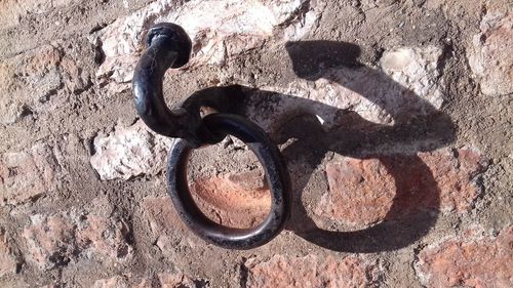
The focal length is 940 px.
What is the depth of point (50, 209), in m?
0.904
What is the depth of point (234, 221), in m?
0.826
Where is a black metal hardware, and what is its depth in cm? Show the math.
Location: (204, 133)
Edge pixels: (149, 31), (264, 242)
Span in the image = sqrt((264 - 149)^2 + (242 - 31)^2) = 240 px
Real span: about 18.6 cm
Distance from the camera = focal length * real span / span in the image = 940 * 18.6 / 240 = 72.8 cm
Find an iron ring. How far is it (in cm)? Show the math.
Location: (271, 177)
Edge pixels: (210, 114), (250, 248)
Span in the image = sqrt((250 - 210)^2 + (248 - 114)^2) = 140 px
Real span: about 11.0 cm
Distance from the camera = focal length * real span / span in the image = 940 * 11.0 / 140 = 73.9 cm
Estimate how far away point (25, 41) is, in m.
0.900
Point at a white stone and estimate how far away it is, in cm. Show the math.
Location: (129, 153)
Edge pixels: (90, 160), (170, 145)
Span in the image = sqrt((170 - 90)^2 + (160 - 145)^2) = 81 px
Real span: about 7.4 cm
Distance from the camera = focal length * real span / span in the image = 940 * 7.4 / 81 = 85.9 cm
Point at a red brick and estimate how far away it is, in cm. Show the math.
Location: (399, 186)
Edge pixels: (321, 198), (483, 169)
Span in the image = sqrt((483 - 321)^2 + (198 - 169)^2) = 165 px
Real span: about 13.2 cm
Distance from the camera = focal length * real span / span in the image = 940 * 13.2 / 165 = 75.2 cm
